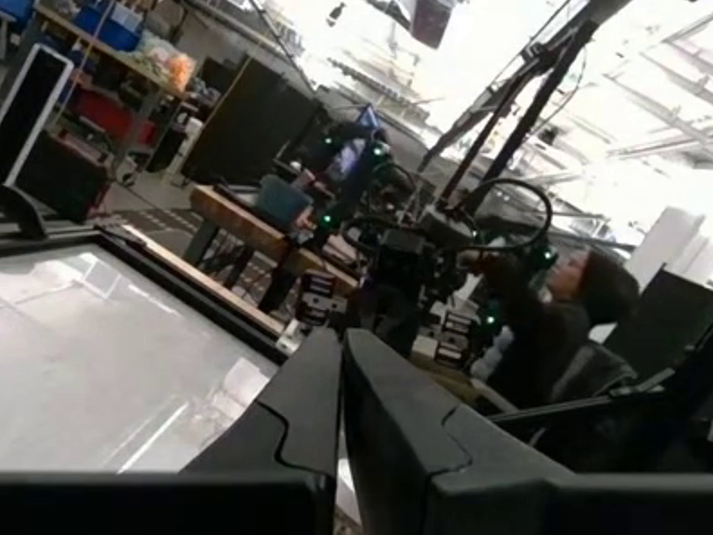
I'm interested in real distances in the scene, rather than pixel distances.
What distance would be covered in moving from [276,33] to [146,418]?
188.18 inches

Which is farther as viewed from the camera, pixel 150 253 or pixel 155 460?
pixel 150 253

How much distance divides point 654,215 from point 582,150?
0.701 metres

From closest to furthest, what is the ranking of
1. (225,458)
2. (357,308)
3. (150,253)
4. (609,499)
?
(609,499) < (225,458) < (357,308) < (150,253)

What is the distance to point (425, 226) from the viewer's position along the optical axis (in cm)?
64.6

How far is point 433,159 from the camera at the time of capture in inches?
183.62

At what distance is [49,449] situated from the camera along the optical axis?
37.4cm

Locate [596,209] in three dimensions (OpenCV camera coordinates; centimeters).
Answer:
(187.7, -45.8, 483.8)

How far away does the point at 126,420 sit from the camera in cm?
45.5

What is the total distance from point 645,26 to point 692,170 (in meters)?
1.406

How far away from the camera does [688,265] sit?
4.352m

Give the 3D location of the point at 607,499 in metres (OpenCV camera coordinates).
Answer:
(0.015, 0.014, 0.036)

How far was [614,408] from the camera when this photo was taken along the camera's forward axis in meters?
0.754

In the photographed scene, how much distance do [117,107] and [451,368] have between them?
4652mm

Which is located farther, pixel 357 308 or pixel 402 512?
pixel 357 308

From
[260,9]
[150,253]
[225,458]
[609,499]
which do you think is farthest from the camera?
[260,9]

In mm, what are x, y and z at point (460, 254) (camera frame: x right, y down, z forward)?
(121, -15, 718)

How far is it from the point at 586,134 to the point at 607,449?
4.312m

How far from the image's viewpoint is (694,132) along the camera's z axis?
411.2 cm

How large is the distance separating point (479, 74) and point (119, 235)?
14.201 feet

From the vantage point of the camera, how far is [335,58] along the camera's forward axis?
187.86 inches

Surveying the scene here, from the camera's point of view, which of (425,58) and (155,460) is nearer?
(155,460)

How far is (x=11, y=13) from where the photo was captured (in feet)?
14.032
